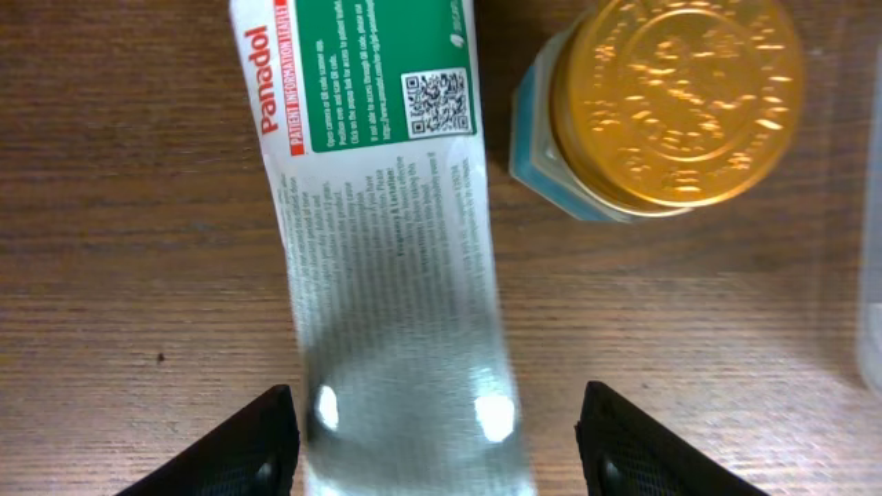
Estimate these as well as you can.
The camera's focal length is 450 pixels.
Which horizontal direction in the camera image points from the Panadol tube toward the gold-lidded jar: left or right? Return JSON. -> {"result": "right"}
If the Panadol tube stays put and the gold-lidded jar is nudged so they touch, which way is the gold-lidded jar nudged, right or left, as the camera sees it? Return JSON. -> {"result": "left"}
